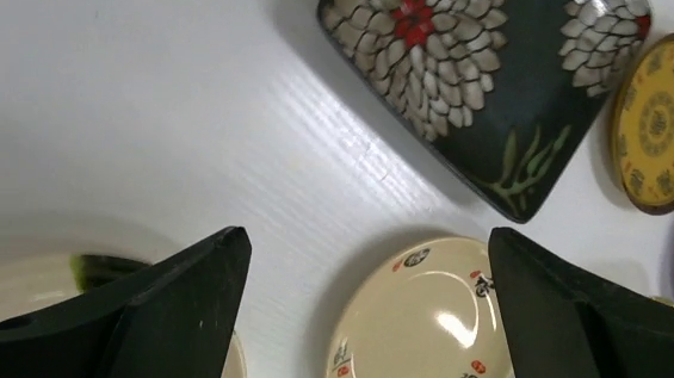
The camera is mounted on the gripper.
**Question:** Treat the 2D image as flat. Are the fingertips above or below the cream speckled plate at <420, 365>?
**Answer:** above

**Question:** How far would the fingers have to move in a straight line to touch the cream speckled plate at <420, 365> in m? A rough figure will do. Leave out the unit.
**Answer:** 0.19

